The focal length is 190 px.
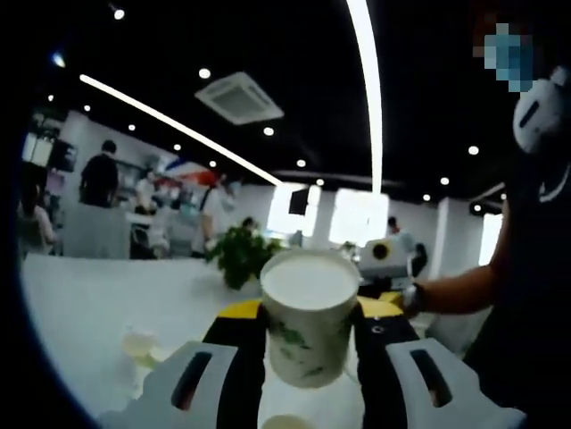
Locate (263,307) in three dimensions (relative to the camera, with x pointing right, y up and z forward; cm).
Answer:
(-2.3, -4.7, 9.4)

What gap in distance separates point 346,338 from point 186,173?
18.972 ft

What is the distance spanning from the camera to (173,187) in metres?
4.09

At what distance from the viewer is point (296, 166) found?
5125 millimetres

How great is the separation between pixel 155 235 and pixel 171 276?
1843 millimetres

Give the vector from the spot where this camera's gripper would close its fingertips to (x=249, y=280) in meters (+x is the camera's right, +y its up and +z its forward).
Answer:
(-0.236, -0.206, 0.634)

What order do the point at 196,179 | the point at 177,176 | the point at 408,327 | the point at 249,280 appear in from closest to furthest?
the point at 408,327 < the point at 249,280 < the point at 177,176 < the point at 196,179

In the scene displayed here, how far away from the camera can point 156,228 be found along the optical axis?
6.639 feet

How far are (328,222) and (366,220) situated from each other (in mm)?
1107

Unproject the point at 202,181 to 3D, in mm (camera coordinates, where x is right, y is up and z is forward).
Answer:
(-3088, 1131, 5006)

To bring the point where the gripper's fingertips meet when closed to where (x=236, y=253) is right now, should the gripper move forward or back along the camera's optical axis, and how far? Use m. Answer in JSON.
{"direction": "forward", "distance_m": 0.581}

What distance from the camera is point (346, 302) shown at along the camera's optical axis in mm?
80

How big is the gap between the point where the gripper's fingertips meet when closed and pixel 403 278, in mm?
183

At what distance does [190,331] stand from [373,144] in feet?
9.36

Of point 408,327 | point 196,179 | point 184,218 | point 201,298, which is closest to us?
point 408,327

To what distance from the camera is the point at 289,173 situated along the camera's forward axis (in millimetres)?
5363

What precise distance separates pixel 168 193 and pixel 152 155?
112.5cm

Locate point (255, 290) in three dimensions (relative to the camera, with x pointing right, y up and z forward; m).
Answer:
(-0.225, -0.316, 0.799)

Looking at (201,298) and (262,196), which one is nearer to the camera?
(201,298)

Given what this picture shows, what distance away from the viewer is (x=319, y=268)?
0.10m

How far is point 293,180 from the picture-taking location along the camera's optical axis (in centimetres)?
610.2

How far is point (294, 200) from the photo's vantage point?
243.9cm

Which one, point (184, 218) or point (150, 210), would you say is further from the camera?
point (150, 210)

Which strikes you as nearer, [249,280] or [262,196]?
[249,280]

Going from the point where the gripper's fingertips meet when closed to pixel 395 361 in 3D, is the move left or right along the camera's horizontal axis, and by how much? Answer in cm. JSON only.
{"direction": "right", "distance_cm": 3.3}

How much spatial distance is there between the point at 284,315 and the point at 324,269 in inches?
1.29

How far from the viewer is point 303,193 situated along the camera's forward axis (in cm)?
228.9
